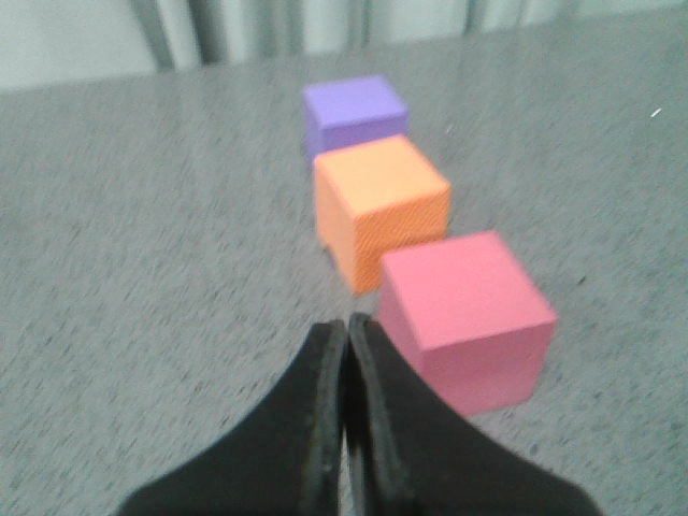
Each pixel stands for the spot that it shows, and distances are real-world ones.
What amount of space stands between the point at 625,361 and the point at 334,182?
0.180 metres

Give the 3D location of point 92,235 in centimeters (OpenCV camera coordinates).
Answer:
(-17.2, 0.1, 36.2)

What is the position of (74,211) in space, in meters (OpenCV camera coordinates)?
(-0.195, -0.017, 0.384)

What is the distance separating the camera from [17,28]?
51.1 centimetres

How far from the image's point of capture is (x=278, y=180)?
41.0 centimetres

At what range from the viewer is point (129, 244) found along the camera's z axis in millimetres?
354

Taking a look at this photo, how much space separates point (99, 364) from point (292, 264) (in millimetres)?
122

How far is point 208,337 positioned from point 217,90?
31.7cm

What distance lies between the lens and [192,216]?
0.377 meters

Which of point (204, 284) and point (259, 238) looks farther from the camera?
point (259, 238)

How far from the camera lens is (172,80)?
0.553 meters

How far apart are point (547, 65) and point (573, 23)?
0.137 metres

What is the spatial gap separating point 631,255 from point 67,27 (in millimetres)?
534

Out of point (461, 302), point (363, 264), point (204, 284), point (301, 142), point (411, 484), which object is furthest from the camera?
point (301, 142)

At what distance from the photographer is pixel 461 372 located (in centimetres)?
22.7

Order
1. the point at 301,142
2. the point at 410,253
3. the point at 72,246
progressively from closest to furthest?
the point at 410,253 < the point at 72,246 < the point at 301,142

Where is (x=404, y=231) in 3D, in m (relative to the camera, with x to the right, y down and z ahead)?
(0.034, -0.001, 0.299)

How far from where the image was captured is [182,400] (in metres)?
0.262

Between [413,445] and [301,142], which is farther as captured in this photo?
[301,142]

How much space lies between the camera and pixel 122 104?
0.513m

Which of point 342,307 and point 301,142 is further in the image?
point 301,142

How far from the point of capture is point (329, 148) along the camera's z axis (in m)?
0.363

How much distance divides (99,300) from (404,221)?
0.611ft
